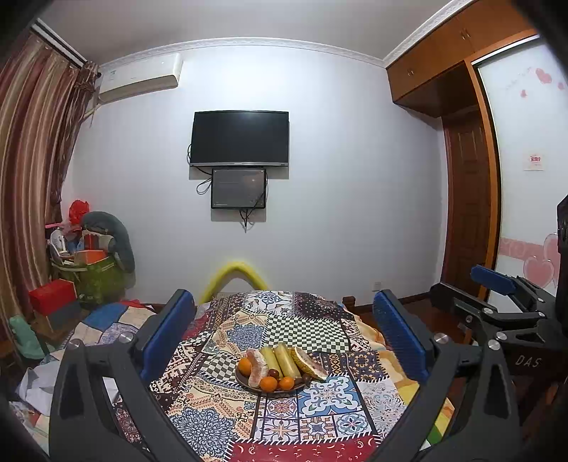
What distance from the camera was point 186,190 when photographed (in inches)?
59.07

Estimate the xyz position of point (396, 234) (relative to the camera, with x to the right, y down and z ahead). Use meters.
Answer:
(1.030, 0.050, 1.828)

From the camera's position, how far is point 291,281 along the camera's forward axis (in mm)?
1709

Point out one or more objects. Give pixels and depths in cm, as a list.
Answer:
- plate [245, 382]: 40.0 cm

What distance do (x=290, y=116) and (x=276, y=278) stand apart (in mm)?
1282

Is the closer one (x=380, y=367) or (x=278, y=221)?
(x=380, y=367)

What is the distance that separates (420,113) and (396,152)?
2.173 ft

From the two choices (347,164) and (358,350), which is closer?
(358,350)

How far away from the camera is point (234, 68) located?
143.4cm

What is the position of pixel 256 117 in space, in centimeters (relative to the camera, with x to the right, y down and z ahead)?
(-20.4, -81.7, 144.9)

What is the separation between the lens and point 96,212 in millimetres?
1246

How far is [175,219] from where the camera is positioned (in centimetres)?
150.4

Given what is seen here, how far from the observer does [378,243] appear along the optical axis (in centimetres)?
180.5

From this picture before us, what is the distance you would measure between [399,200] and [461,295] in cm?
196.7

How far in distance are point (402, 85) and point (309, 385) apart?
223.5cm

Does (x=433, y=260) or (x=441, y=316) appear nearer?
(x=441, y=316)

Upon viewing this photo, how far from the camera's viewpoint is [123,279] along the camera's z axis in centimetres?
140.3

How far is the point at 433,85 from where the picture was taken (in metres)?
1.16
